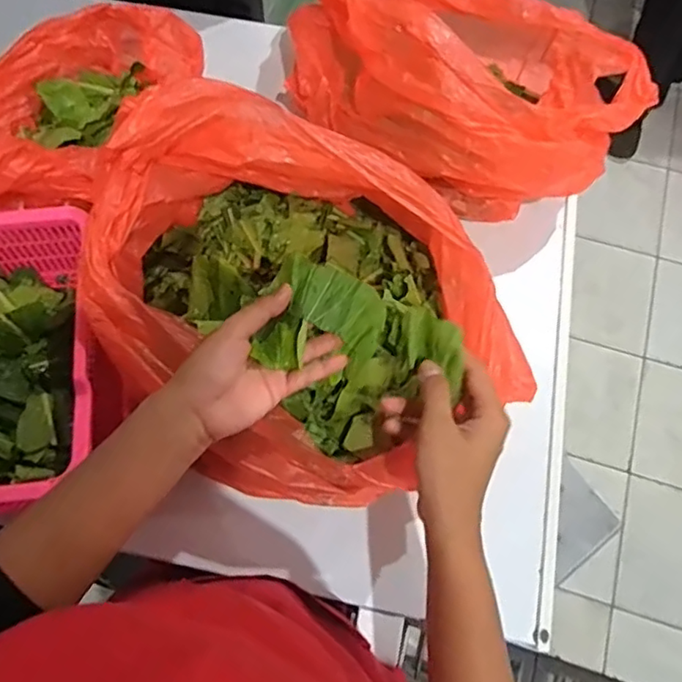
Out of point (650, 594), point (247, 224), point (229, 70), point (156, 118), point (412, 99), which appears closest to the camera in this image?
point (156, 118)

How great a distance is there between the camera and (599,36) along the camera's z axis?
626 mm

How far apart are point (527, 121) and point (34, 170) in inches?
18.26

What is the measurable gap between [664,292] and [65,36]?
156.2 cm

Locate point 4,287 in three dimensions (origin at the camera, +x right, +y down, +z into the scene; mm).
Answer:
(-353, -57, 599)

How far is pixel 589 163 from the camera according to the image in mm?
572

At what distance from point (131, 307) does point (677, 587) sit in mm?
1431

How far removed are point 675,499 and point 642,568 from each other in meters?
0.184

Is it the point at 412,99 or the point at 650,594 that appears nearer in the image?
the point at 412,99

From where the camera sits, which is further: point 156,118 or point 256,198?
point 256,198

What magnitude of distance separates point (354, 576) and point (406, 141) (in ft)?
1.397

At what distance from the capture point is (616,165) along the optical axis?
1.712 m

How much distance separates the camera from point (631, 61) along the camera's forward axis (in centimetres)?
58.2

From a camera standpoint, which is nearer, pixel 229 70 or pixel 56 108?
pixel 56 108

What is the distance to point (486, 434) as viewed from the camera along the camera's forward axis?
0.400 meters

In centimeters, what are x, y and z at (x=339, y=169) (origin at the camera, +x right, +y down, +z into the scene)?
(-0.2, -15.9, 53.4)

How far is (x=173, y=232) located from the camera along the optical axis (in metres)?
0.616

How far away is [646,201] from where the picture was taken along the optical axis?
1.689 meters

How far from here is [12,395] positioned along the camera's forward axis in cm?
54.1

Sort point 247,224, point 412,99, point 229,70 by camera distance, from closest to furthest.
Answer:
point 412,99 → point 247,224 → point 229,70

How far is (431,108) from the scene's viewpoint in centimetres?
52.1

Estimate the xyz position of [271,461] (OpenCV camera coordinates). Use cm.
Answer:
(-5.8, 9.8, 48.3)

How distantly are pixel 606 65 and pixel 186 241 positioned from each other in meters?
0.476
